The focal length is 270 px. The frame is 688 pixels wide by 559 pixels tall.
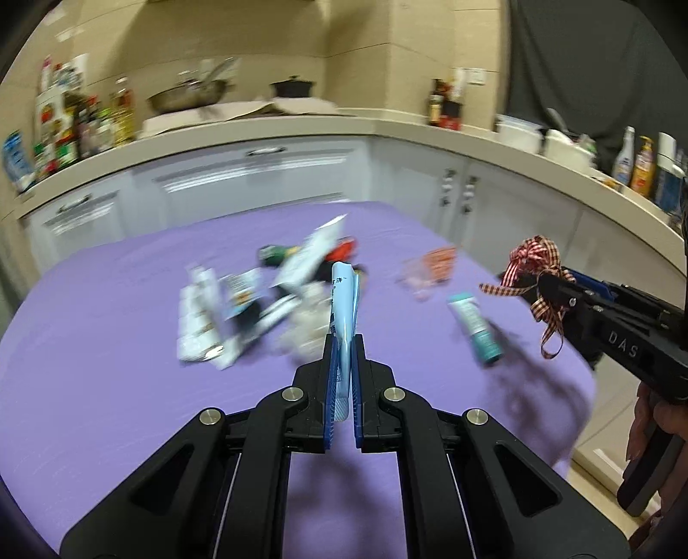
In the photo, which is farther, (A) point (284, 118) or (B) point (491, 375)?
(A) point (284, 118)

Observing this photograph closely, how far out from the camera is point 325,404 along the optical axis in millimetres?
77

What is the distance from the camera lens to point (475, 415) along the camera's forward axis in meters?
0.07

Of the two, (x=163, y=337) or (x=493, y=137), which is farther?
(x=493, y=137)

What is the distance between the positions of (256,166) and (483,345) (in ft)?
2.46

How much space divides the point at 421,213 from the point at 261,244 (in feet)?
2.05

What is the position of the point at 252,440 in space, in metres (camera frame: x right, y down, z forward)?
(-0.024, 0.041, 0.056)

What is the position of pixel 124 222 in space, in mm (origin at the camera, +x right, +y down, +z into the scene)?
(-614, -155, 534)

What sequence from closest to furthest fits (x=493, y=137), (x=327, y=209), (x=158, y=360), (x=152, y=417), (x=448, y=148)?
(x=152, y=417) → (x=158, y=360) → (x=327, y=209) → (x=448, y=148) → (x=493, y=137)

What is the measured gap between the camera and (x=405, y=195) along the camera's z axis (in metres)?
0.87

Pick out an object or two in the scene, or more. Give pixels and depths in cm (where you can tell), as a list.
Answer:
- purple worktop (108, 344)
- pale blue sachet (343, 310): 13.6 cm

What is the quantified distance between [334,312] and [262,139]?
0.72 metres

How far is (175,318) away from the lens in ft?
0.76

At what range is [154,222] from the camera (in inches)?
23.69

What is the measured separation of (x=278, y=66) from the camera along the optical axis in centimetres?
98.1

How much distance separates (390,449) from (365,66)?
1.30m

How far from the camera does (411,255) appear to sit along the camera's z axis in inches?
14.07

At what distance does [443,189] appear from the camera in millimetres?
708
